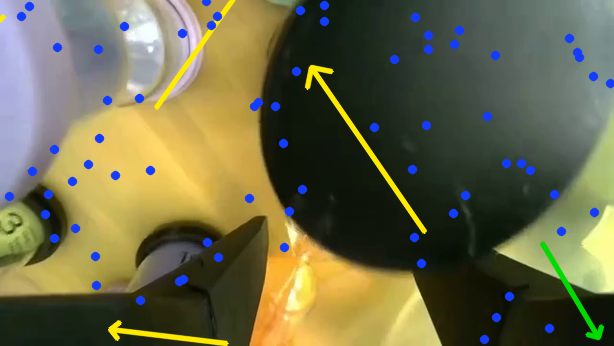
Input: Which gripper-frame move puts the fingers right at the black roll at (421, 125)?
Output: right 6 mm, up 46 mm, back 51 mm
